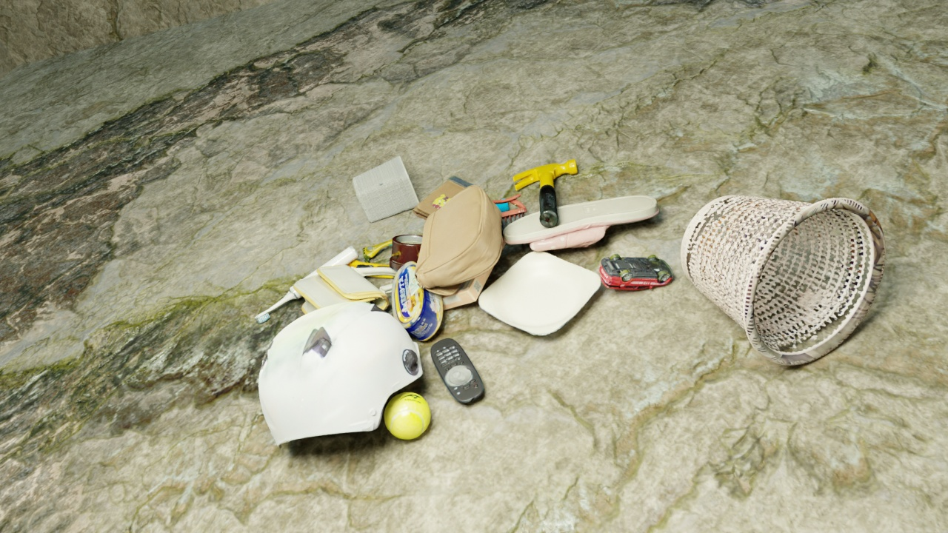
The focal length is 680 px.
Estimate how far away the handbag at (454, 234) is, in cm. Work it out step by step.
Opposite edges: (456, 193), (456, 291)
Real span parallel to the image plane ≈ 16.2 cm
Span in pixels = 291 - 193 = 98 px
Distance = focal length × real span / span in pixels = 680 × 16.2 / 98 = 112.4 cm
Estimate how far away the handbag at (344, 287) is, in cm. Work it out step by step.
Opposite edges: (293, 291), (385, 291)
Real span parallel to the image plane ≈ 16.3 cm
Span in pixels = 385 - 293 = 92 px
Distance = focal length × real span / span in pixels = 680 × 16.3 / 92 = 120.5 cm
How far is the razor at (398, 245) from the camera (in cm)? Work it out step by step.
Opposite edges: (363, 249), (420, 249)
Real span parallel to the image plane ≈ 11.0 cm
Span in pixels = 420 - 363 = 57 px
Distance = focal length × real span / span in pixels = 680 × 11.0 / 57 = 131.2 cm
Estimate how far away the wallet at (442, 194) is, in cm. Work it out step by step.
Opposite edges: (415, 214), (464, 180)
Real span parallel to the image plane ≈ 12.1 cm
Span in pixels = √((464 - 415)² + (214 - 180)²) = 60 px
Distance = focal length × real span / span in pixels = 680 × 12.1 / 60 = 137.1 cm
